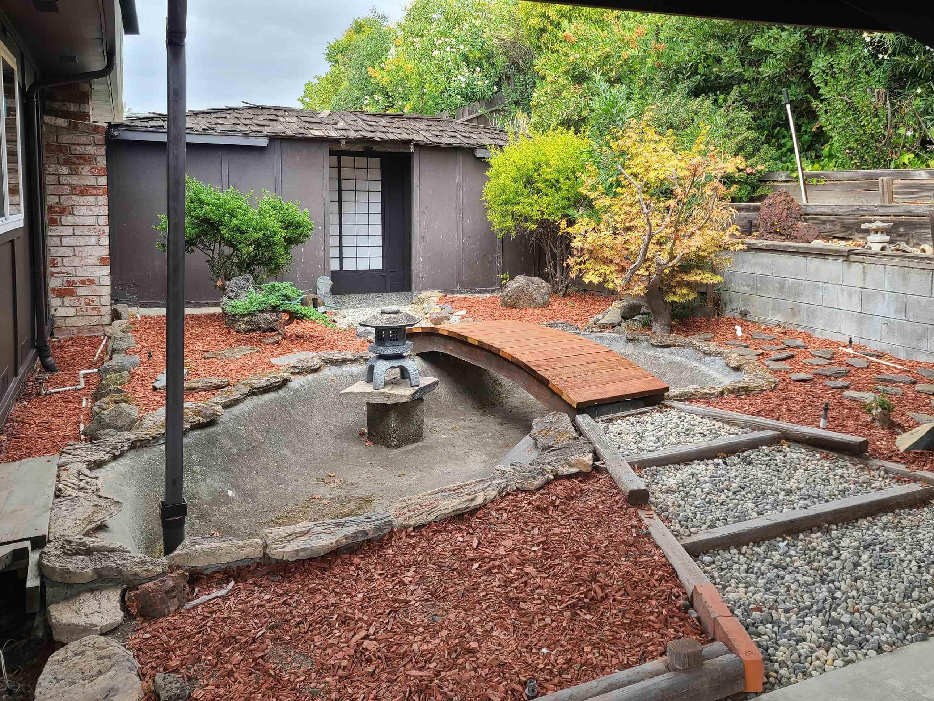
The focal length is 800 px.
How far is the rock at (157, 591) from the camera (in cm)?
260.0
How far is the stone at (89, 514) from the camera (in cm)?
298.0
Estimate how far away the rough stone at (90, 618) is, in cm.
252.0
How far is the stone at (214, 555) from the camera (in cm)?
275.0
